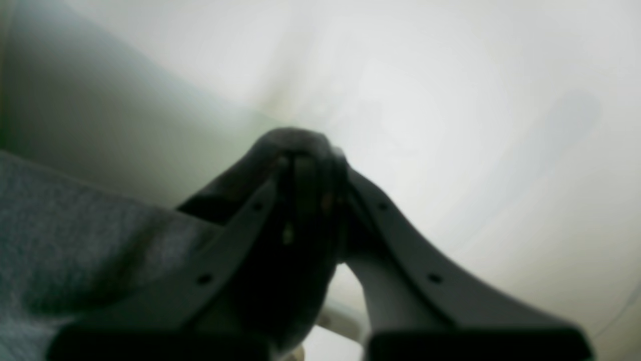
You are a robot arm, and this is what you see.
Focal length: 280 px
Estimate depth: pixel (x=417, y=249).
Roughly 6.8 cm.
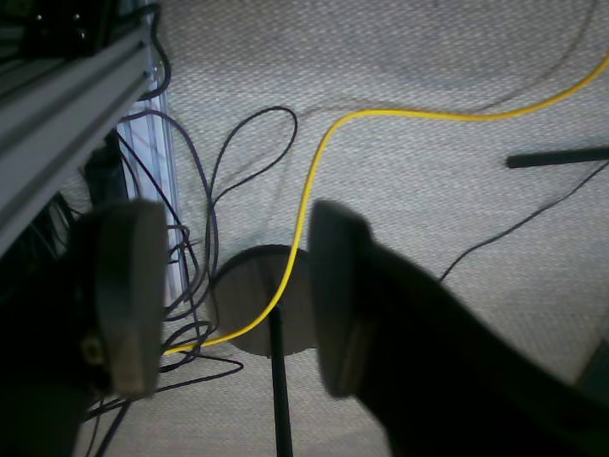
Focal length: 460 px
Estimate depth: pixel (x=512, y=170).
Roughly 71.7 cm.
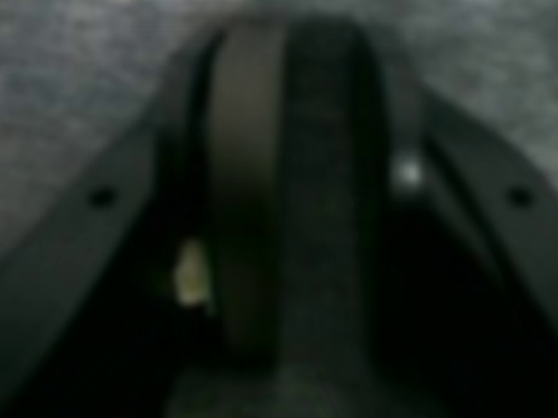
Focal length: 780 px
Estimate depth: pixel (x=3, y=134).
Roughly 12.2 cm.
